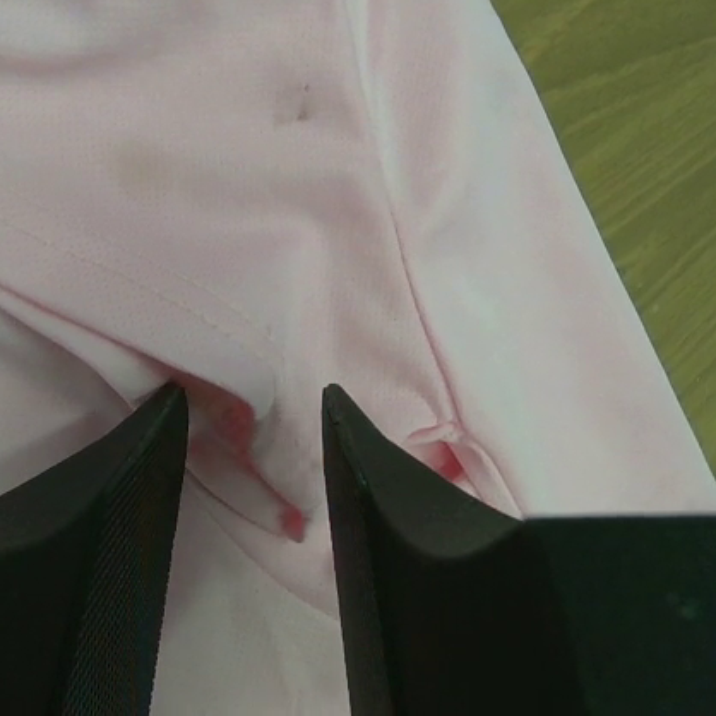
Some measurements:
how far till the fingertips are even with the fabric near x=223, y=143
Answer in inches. About 2.1 inches along the axis.
